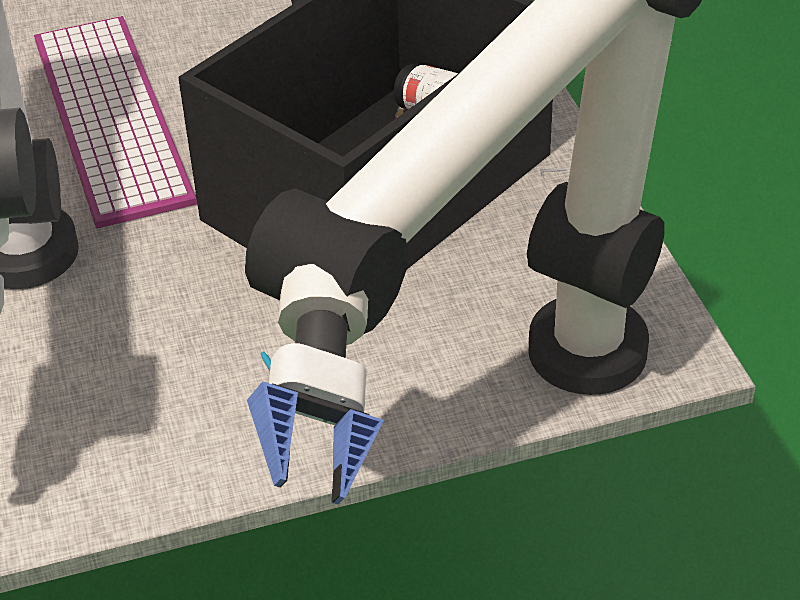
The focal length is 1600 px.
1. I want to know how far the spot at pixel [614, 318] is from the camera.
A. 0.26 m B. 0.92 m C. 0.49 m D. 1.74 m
D. 1.74 m
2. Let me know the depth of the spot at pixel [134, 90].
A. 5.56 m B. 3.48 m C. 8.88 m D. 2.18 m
D. 2.18 m
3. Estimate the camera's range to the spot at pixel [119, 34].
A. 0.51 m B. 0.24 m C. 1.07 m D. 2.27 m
D. 2.27 m
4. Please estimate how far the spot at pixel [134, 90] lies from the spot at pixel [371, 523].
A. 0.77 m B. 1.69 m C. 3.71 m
A. 0.77 m
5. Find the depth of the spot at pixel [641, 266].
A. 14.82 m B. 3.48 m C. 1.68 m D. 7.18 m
C. 1.68 m
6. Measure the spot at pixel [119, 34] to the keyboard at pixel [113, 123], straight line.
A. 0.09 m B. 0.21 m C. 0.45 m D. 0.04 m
B. 0.21 m
